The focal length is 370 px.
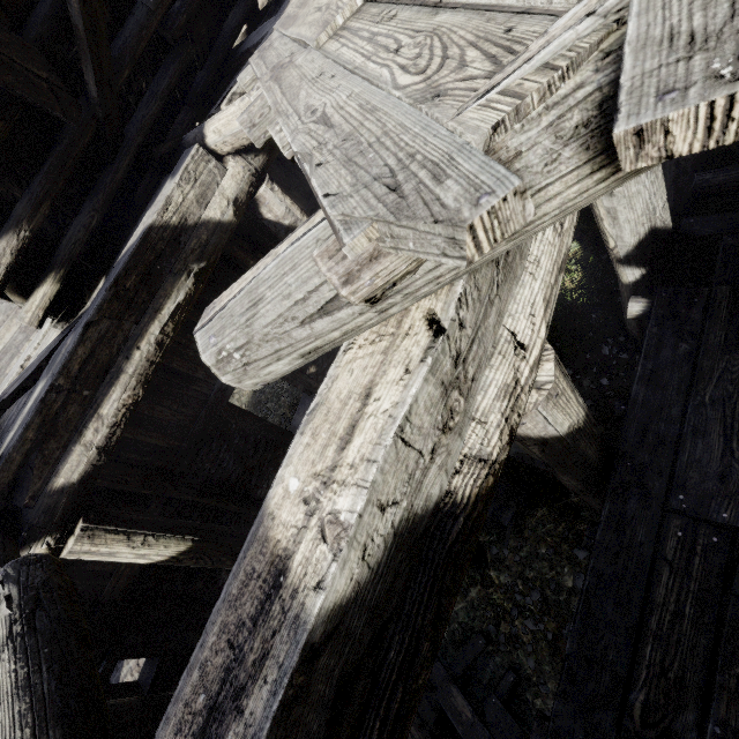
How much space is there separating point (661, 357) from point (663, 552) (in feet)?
5.50

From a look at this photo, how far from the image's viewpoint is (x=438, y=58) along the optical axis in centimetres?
120

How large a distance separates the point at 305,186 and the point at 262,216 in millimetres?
3800

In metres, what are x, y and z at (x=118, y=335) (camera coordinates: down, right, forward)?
(-0.37, -2.70, 3.98)

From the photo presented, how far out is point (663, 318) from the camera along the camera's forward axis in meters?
3.53

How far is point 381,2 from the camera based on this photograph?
1907mm

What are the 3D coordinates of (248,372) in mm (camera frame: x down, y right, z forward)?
(12, -483, 1479)

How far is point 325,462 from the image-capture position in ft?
4.03

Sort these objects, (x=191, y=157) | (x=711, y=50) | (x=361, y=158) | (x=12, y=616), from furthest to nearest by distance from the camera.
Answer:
(x=191, y=157), (x=12, y=616), (x=361, y=158), (x=711, y=50)

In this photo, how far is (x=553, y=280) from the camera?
1.68 metres

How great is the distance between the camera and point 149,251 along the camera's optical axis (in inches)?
160

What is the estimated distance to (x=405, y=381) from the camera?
1.20 metres

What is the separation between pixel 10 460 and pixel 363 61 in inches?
176

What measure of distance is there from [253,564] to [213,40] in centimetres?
732

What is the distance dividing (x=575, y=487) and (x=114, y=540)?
5078 millimetres

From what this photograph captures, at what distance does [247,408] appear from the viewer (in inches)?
526

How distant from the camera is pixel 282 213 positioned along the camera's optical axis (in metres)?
5.22

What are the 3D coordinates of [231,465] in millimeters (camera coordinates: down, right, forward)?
(2175, -3113, 8336)

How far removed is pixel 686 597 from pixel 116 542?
549 cm

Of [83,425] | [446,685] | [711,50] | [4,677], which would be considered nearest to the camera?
[711,50]

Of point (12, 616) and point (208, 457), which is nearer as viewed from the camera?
point (12, 616)

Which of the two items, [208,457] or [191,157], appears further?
[208,457]

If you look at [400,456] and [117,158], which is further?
[117,158]
